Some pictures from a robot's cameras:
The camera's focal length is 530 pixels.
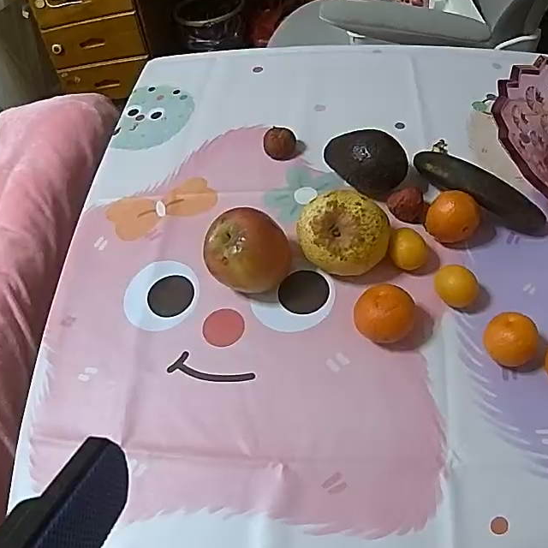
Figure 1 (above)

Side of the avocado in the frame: right.
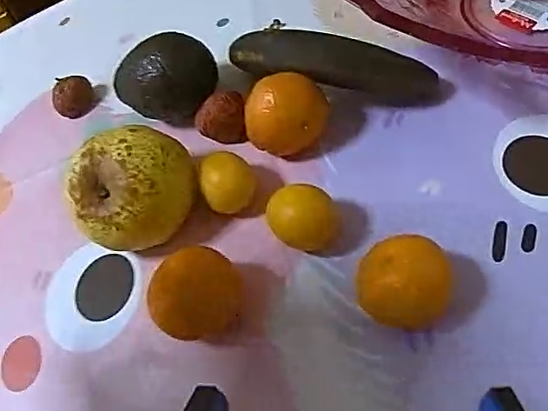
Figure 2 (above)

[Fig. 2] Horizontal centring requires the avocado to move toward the right.
